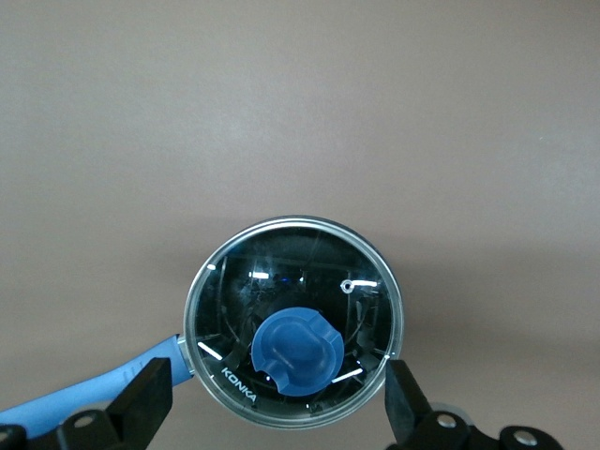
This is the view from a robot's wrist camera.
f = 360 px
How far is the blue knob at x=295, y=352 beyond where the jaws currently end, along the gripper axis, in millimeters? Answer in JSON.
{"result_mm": 77}

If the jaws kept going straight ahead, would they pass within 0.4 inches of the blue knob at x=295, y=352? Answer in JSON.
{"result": false}

